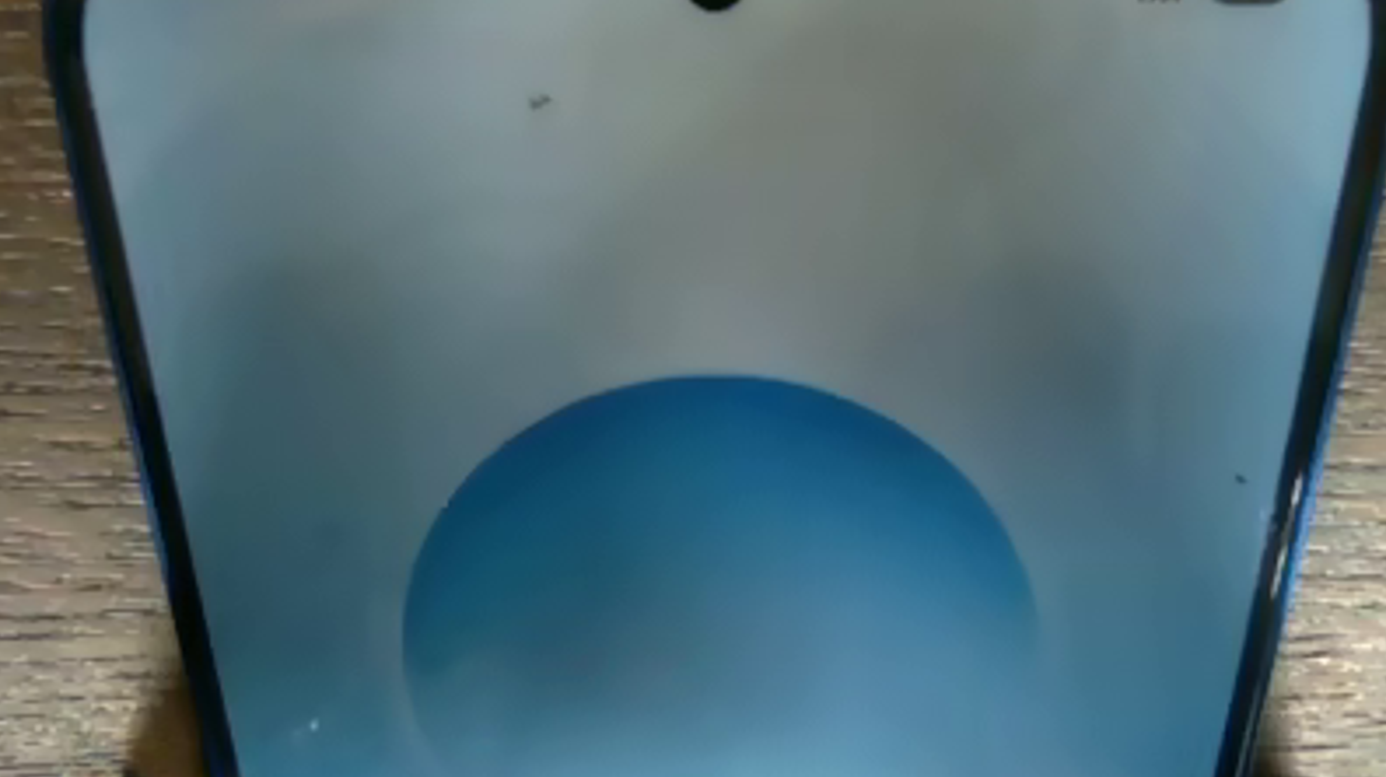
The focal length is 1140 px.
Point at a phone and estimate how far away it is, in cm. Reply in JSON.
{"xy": [722, 232], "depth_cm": 6.9}
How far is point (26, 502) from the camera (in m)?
0.086
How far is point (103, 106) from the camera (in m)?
0.067
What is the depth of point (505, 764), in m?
0.084
